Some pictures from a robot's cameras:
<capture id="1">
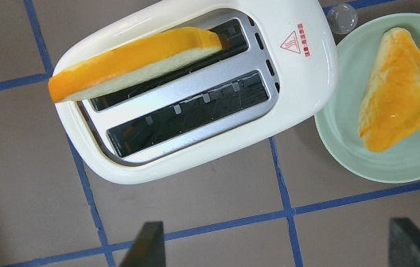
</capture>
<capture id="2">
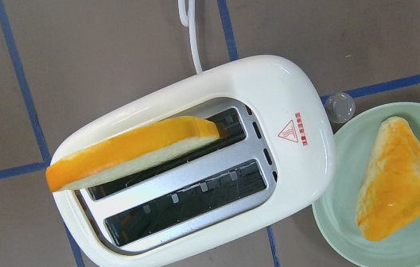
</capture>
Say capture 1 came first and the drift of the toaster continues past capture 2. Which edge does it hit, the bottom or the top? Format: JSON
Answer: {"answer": "the bottom"}
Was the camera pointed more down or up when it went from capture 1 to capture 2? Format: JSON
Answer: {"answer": "up"}
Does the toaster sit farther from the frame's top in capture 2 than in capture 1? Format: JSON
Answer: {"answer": "yes"}
